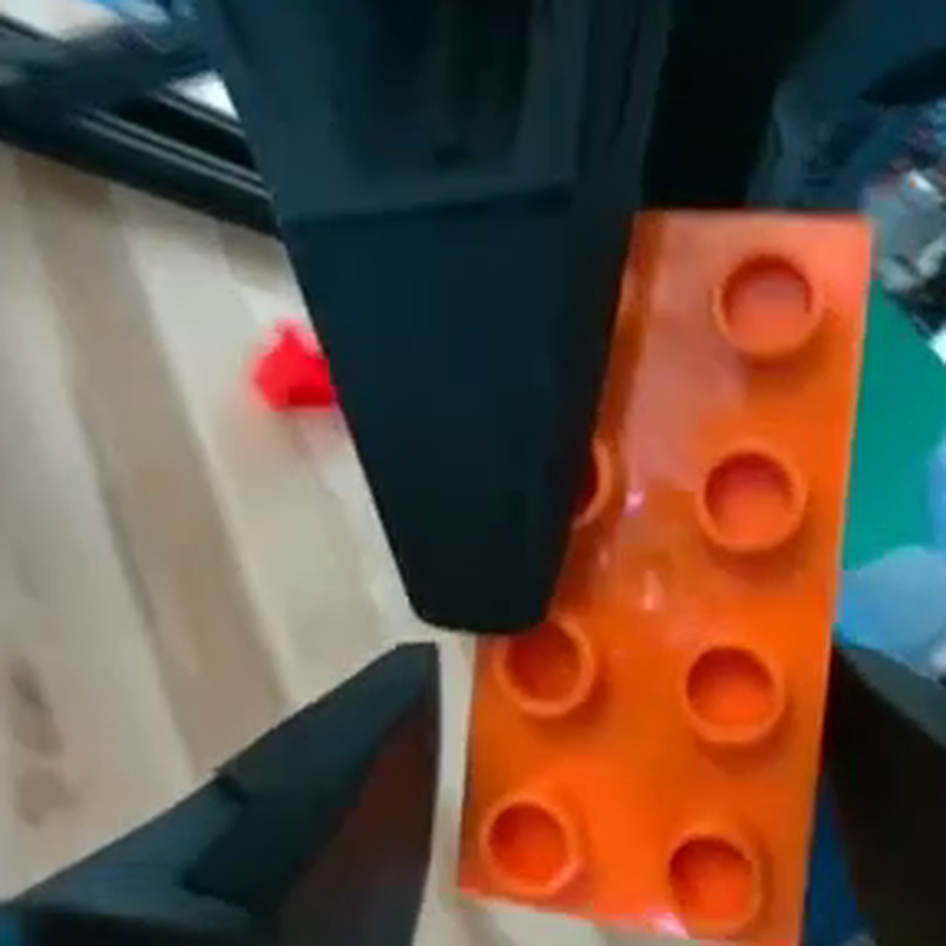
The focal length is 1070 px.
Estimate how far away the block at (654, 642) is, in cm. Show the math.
Actual size ≈ 6.3 cm
Opposite edges: (625, 928), (698, 213)
Size in the image = √((698 - 625)² + (928 - 213)²) = 719 px
Distance = focal length × actual size / size in the image = 1070 × 6.3 / 719 = 9.4 cm
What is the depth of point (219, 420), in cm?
40.6
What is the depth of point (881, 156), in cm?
13.5
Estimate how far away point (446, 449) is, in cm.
8.7
